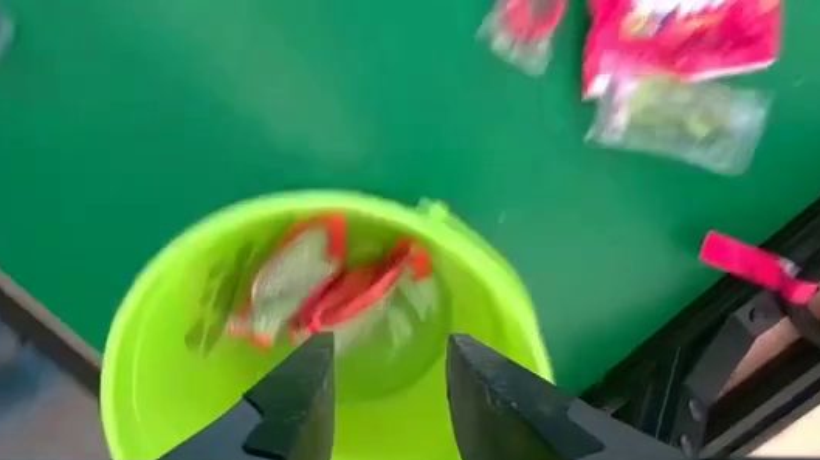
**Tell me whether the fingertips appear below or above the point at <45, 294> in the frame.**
below

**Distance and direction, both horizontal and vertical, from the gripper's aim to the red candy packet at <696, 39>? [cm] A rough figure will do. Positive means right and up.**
[14, 8]

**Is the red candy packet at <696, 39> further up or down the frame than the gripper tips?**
up

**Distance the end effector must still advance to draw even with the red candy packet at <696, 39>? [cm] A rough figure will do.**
15

